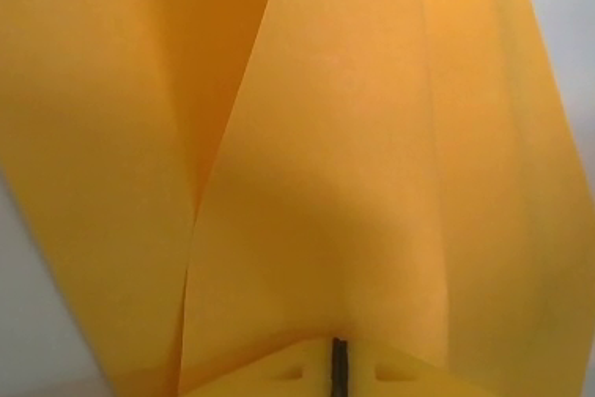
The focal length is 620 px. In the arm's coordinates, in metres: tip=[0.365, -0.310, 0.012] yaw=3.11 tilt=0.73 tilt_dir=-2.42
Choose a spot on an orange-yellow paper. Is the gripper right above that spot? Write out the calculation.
Orange-yellow paper: pixel (251, 70)
Spot straight below the gripper: (328, 366)
Offset right in the image ≈ -0.016 m
Offset up in the image ≈ 0.045 m
Image right, in the arm's axes = (cos(yaw), sin(yaw)) = (cos(3.11), sin(3.11)) = (-1.000, 0.032)
Image up, in the arm's axes = (-sin(yaw), cos(yaw)) = (-0.032, -1.000)
Move = offset right × image right + offset up × image up = -0.016 × (-1.000, 0.032) + 0.045 × (-0.032, -1.000) = (0.015, -0.046) m
Target = tip + move = (0.365, -0.310) + (0.015, -0.046) = (0.380, -0.356) m
Length of the move = √(0.015² + (-0.046)²) = 0.048 m
Lined up (within 0.02 m)? 0.048 ≥ 0.02, so no
